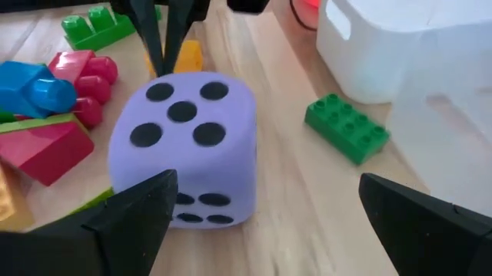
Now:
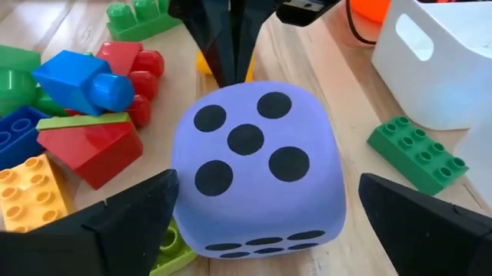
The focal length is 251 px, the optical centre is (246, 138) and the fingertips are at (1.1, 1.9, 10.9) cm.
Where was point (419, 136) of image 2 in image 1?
[345, 110]
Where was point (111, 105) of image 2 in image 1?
[53, 106]
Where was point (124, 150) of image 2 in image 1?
[73, 148]
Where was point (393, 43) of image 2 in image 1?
[326, 26]
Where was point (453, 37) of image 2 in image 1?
[362, 15]
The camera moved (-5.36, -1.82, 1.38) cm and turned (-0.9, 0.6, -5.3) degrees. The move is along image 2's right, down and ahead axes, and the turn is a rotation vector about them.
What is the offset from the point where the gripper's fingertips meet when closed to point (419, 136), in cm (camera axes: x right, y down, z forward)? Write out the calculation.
In image 1: (345, 110)
Lens distortion: small
With the camera's turn undone = (345, 110) rotated by (0.9, -0.6, 5.3) degrees = (344, 115)
Parallax in x = 344 - 419 = -75 px
Pixels from centre = 344 - 246 = 98 px
Depth = (focal length × move right - pixels from centre × move ahead) / parallax = (251 × (-5.36) - 98 × 1.38) / (-75) = (-1345.36 - 135.24) / (-75) = -1480.6 / (-75) = 19.7 cm
Right of the camera = (x - centre x) × depth / focal length = (419 - 246) × 19.7 / 251 = 13.6 cm
Down from the camera = (y - centre y) × depth / focal length = (136 - 138) × 19.7 / 251 = -0.2 cm
Offset = (right, down, depth) - fingertips = (13.6, -0.2, 19.7) - (1.1, 1.9, 10.9) = (12.5, -2.1, 8.8) cm
Between the fingers? no
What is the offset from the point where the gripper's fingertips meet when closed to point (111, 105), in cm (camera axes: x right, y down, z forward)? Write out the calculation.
In image 1: (53, 106)
Lens distortion: small
With the camera's turn undone = (53, 106) rotated by (0.9, -0.6, 5.3) degrees = (52, 84)
Parallax in x = 52 - 111 = -59 px
Pixels from centre = 52 - 246 = -194 px
Depth = (focal length × move right - pixels from centre × move ahead) / parallax = (251 × (-5.36) - (-194) × 1.38) / (-59) = (-1345.36 - (-267.72)) / (-59) = -1077.64 / (-59) = 18.3 cm
Right of the camera = (x - centre x) × depth / focal length = (111 - 246) × 18.3 / 251 = -9.8 cm
Down from the camera = (y - centre y) × depth / focal length = (105 - 138) × 18.3 / 251 = -2.4 cm
Offset = (right, down, depth) - fingertips = (-9.8, -2.4, 18.3) - (1.1, 1.9, 10.9) = (-10.9, -4.3, 7.4) cm
Between the fingers? no
